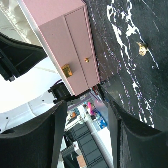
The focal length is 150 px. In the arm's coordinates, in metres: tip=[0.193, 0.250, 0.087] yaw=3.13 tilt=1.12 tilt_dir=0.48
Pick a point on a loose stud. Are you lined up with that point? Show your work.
Loose stud: pixel (141, 48)
Where the gripper would land if lowered vertically: (148, 68)
Error right in the picture ≈ -0.017 m
Error up in the picture ≈ 0.018 m
Picture right, in the arm's axes = (cos(yaw), sin(yaw)) = (cos(3.13), sin(3.13)) = (-1.000, 0.012)
Picture up, in the arm's axes = (-sin(yaw), cos(yaw)) = (-0.012, -1.000)
Move = error right × picture right + error up × picture up = -0.017 × (-1.000, 0.012) + 0.018 × (-0.012, -1.000) = (0.017, -0.018) m
Goal = tip + move = (0.193, 0.250) + (0.017, -0.018) = (0.210, 0.232) m
Distance to move = √(0.017² + (-0.018)²) = 0.025 m
Lined up (within 0.02 m)? 0.025 ≥ 0.02, so no
